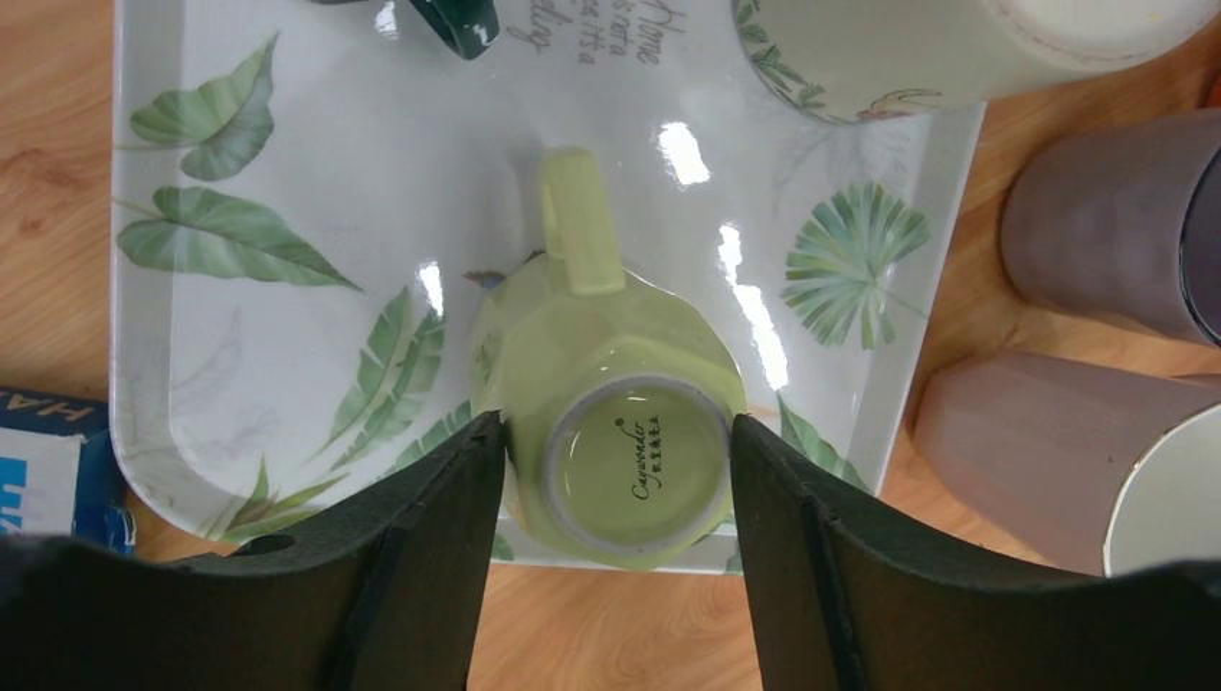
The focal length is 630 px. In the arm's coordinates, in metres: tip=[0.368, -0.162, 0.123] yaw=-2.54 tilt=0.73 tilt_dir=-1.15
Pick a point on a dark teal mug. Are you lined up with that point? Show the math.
Dark teal mug: pixel (464, 35)
Spot straight below the gripper: (615, 424)
Offset right in the image: about -0.038 m
Offset up in the image: about 0.102 m
Image right, in the arm's axes = (cos(yaw), sin(yaw)) = (cos(-2.54), sin(-2.54)) = (-0.824, -0.566)
Image up, in the arm's axes = (-sin(yaw), cos(yaw)) = (0.566, -0.824)
Move = offset right * image right + offset up * image up = -0.038 * (-0.824, -0.566) + 0.102 * (0.566, -0.824) = (0.089, -0.063) m
Goal = tip + move = (0.368, -0.162) + (0.089, -0.063) = (0.457, -0.225) m
Length of the move = sqrt(0.089^2 + (-0.063)^2) = 0.109 m
Lined up (within 0.02 m)? 0.109 >= 0.02, so no
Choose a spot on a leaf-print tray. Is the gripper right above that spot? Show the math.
Leaf-print tray: pixel (329, 151)
Spot straight below the gripper: (615, 424)
Offset right in the image: about -0.088 m
Offset up in the image: about 0.073 m
Image right, in the arm's axes = (cos(yaw), sin(yaw)) = (cos(-2.54), sin(-2.54)) = (-0.824, -0.566)
Image up, in the arm's axes = (-sin(yaw), cos(yaw)) = (0.566, -0.824)
Move = offset right * image right + offset up * image up = -0.088 * (-0.824, -0.566) + 0.073 * (0.566, -0.824) = (0.114, -0.010) m
Goal = tip + move = (0.368, -0.162) + (0.114, -0.010) = (0.482, -0.172) m
Length of the move = sqrt(0.114^2 + (-0.010)^2) = 0.114 m
Lined up (within 0.02 m)? 0.114 >= 0.02, so no
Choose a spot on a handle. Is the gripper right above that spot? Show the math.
Handle: pixel (578, 226)
Spot straight below the gripper: (615, 424)
Offset right in the image: about -0.007 m
Offset up in the image: about 0.047 m
Image right, in the arm's axes = (cos(yaw), sin(yaw)) = (cos(-2.54), sin(-2.54)) = (-0.824, -0.566)
Image up, in the arm's axes = (-sin(yaw), cos(yaw)) = (0.566, -0.824)
Move = offset right * image right + offset up * image up = -0.007 * (-0.824, -0.566) + 0.047 * (0.566, -0.824) = (0.032, -0.035) m
Goal = tip + move = (0.368, -0.162) + (0.032, -0.035) = (0.400, -0.197) m
Length of the move = sqrt(0.032^2 + (-0.035)^2) = 0.047 m
Lined up (within 0.02 m)? 0.047 >= 0.02, so no
